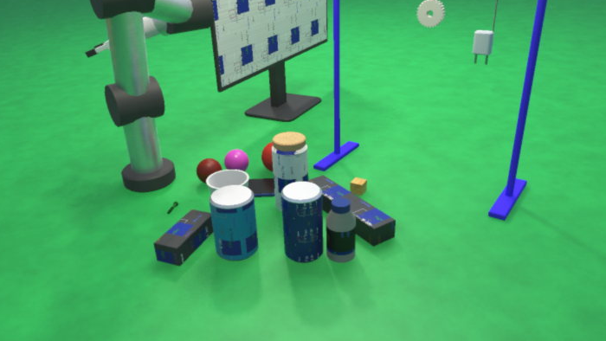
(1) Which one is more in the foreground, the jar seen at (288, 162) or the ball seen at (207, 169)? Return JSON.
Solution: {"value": "jar"}
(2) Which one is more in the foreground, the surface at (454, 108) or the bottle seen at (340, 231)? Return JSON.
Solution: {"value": "bottle seen at (340, 231)"}
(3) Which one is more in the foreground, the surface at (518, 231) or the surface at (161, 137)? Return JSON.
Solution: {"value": "surface at (518, 231)"}
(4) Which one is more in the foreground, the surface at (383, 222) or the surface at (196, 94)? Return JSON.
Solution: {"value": "surface at (383, 222)"}
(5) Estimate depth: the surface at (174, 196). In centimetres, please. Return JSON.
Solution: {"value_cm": 102.6}
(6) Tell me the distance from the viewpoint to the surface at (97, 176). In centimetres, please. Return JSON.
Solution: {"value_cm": 112.5}
